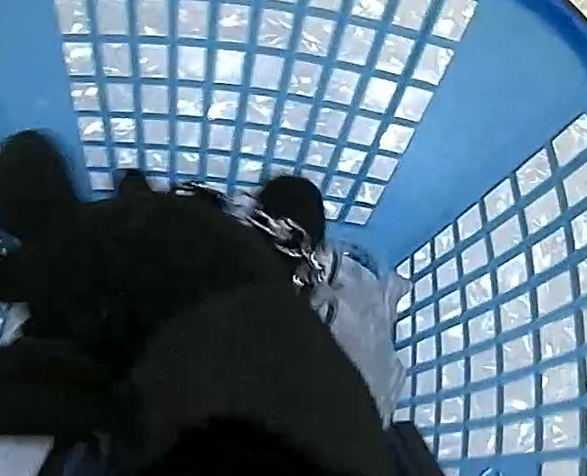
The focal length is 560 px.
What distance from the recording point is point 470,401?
0.508 feet

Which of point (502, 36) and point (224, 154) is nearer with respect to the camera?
point (502, 36)

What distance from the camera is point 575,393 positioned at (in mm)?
113

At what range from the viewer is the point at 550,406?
121 millimetres

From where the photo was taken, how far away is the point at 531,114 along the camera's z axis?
0.466 feet

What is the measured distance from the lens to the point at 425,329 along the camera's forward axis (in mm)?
188

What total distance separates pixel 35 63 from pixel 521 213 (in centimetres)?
14.4

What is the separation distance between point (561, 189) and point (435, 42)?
0.05 meters

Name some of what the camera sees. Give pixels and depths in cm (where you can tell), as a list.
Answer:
- black plush toy [147, 307]: 11.2 cm
- basket floor [355, 324]

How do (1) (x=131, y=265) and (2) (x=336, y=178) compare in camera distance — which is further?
(2) (x=336, y=178)

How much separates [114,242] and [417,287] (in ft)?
0.40

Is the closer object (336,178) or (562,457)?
(562,457)

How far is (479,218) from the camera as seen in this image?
0.553ft

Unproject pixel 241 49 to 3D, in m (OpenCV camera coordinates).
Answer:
(-0.014, -0.054, 0.151)

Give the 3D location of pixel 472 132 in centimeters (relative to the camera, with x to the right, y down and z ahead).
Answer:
(5.4, -3.3, 16.0)

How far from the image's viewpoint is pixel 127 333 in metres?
0.11

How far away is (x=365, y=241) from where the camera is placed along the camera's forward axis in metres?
0.22

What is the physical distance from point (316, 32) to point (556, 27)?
6.5cm
